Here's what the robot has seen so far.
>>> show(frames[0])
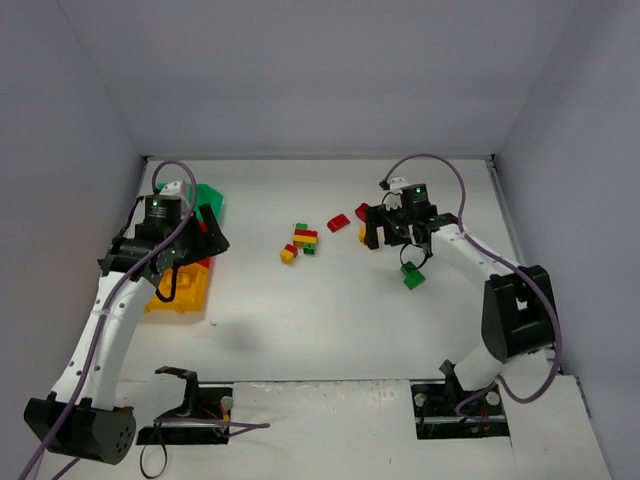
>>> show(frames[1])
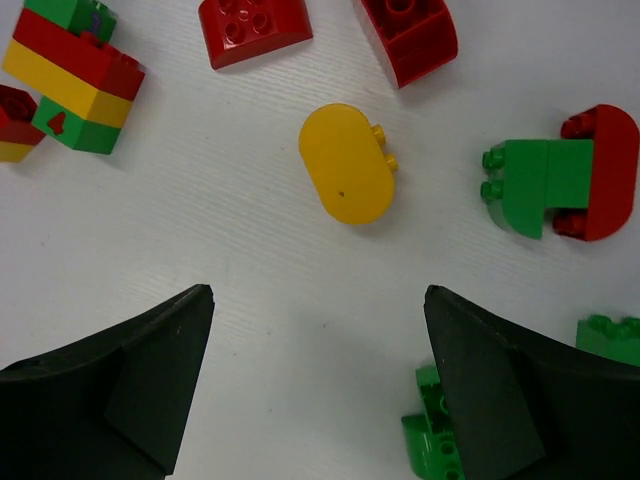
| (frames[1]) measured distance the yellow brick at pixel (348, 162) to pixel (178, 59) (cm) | 13.0 |
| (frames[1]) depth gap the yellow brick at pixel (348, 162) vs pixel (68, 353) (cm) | 11.4 |
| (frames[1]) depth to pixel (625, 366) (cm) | 7.7 |
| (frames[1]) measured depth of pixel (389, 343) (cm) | 23.5 |
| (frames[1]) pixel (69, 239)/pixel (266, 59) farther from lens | pixel (69, 239) |
